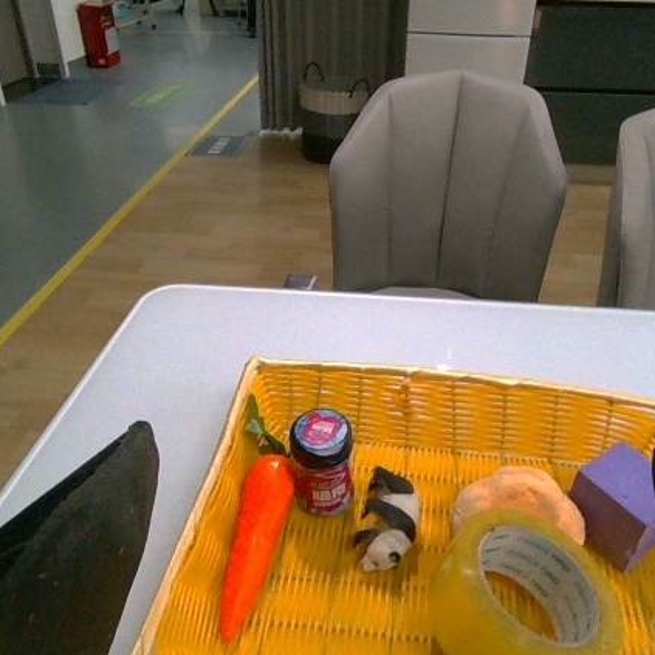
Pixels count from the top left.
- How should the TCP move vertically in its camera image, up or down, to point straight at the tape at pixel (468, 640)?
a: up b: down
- b
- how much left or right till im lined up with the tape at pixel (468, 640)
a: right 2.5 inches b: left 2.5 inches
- a
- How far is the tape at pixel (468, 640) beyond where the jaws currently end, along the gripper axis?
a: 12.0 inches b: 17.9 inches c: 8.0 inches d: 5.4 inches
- d
